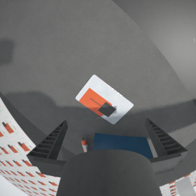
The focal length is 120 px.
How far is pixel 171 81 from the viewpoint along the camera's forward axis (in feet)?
0.589

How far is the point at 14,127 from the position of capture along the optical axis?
1.373 metres

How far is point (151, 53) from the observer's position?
163mm

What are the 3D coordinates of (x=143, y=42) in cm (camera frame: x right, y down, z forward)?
(6.6, -8.1, 15.8)

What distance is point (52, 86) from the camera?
0.199m

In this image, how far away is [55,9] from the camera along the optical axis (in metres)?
0.144

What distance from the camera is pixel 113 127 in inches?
8.93

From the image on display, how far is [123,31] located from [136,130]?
18.0cm

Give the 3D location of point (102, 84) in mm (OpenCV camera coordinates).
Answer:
(6, -21, 190)

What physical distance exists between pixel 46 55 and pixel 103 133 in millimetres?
175

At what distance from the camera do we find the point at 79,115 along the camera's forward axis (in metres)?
0.219

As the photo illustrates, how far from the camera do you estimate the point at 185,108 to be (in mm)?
201

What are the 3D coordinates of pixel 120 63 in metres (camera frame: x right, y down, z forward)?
(0.033, -0.051, 0.175)

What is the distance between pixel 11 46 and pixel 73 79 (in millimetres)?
136

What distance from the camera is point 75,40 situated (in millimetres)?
164

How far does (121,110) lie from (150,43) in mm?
122
